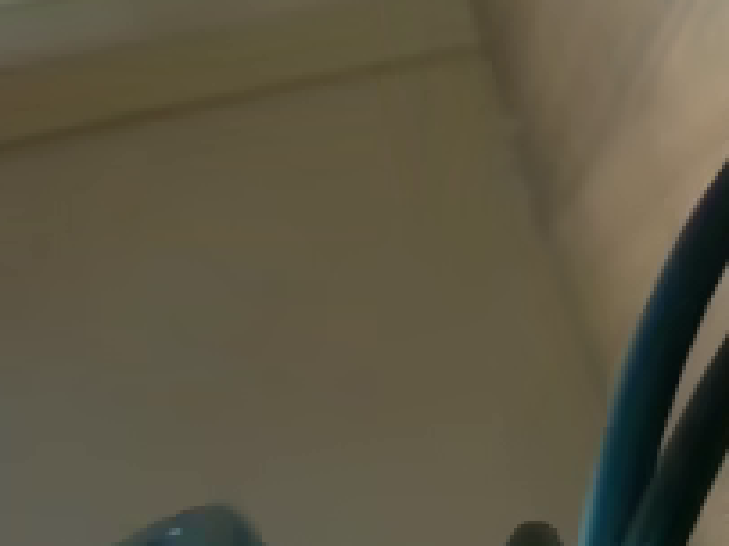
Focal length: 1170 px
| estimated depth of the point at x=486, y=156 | 918 mm |
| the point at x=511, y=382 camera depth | 886 mm |
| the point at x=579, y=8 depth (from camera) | 695 mm |
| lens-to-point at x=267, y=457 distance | 883 mm |
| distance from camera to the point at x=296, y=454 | 881 mm |
